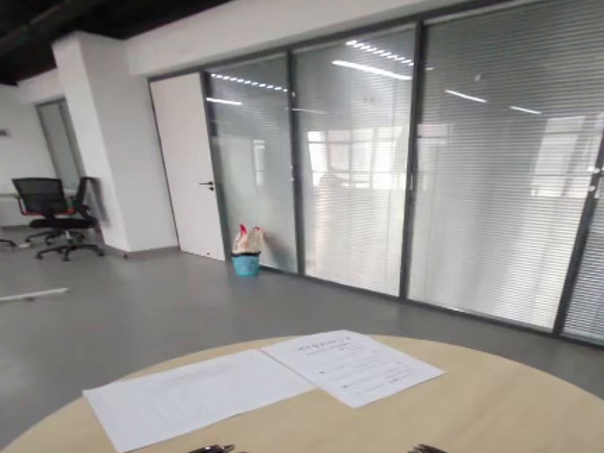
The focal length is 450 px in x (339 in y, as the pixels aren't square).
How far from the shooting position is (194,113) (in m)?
5.139

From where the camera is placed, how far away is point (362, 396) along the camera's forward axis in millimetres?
632

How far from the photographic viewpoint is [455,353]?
836 mm

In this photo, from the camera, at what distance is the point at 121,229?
611.8 cm

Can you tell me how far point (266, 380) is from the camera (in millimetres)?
701

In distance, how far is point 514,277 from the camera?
5161 millimetres

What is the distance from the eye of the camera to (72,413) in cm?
61.1

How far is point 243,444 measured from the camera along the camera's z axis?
520 millimetres

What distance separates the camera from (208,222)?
541.1cm

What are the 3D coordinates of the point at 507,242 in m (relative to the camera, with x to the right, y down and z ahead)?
(3.060, 0.309, 6.439)
